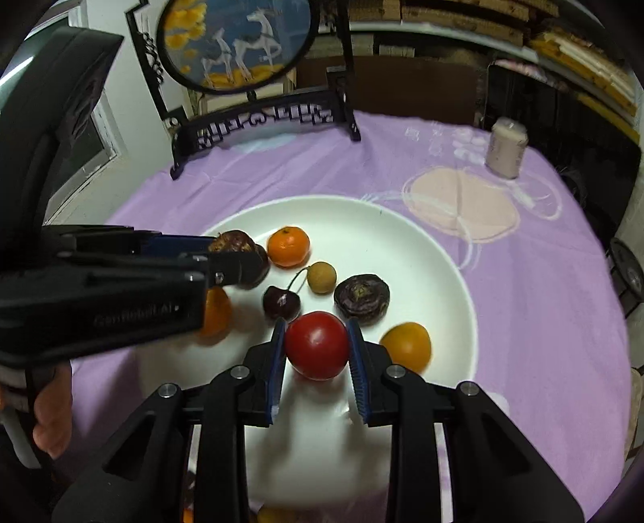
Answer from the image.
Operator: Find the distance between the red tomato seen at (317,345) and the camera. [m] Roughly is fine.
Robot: 0.10
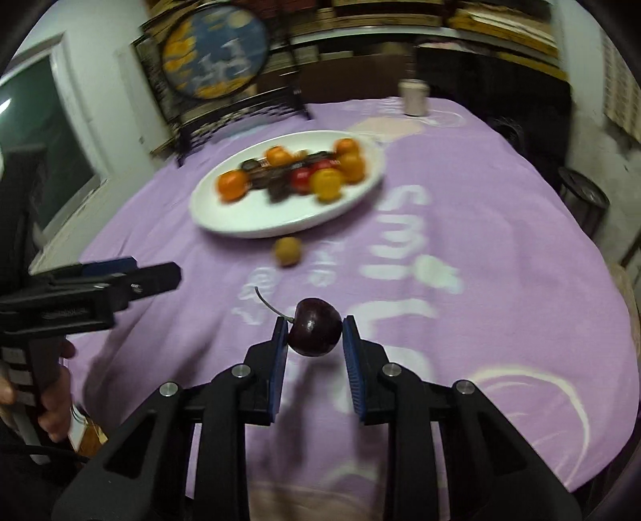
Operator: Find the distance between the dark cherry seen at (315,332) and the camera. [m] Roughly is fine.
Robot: 0.11
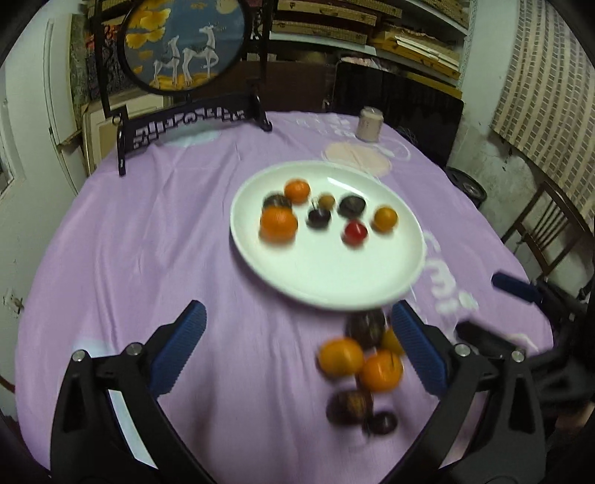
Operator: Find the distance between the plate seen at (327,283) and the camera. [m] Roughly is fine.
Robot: 0.25
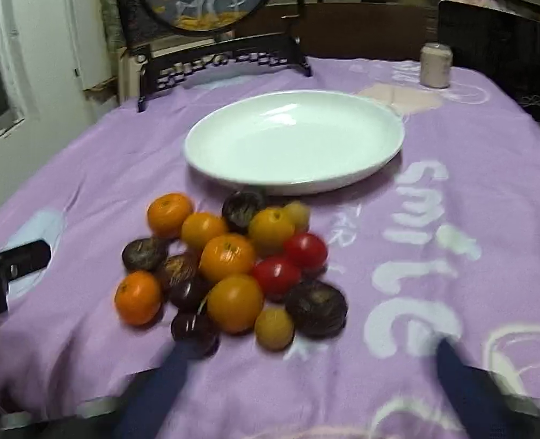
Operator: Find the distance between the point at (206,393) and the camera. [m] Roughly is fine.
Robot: 0.17
